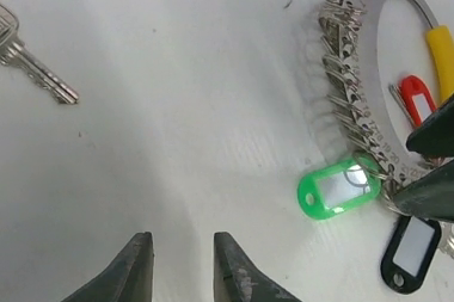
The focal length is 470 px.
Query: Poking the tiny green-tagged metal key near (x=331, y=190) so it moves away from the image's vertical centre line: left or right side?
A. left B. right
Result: A.
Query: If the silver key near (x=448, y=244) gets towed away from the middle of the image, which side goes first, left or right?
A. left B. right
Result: B.
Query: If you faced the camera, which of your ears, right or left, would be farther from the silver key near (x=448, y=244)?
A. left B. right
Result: B.
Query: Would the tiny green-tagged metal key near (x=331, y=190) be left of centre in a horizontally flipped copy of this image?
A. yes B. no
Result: A.
